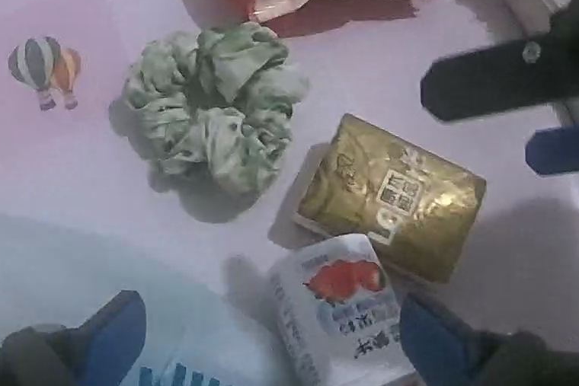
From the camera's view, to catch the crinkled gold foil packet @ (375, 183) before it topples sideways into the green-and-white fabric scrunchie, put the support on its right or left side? left
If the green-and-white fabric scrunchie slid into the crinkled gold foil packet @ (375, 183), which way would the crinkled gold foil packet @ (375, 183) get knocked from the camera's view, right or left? right
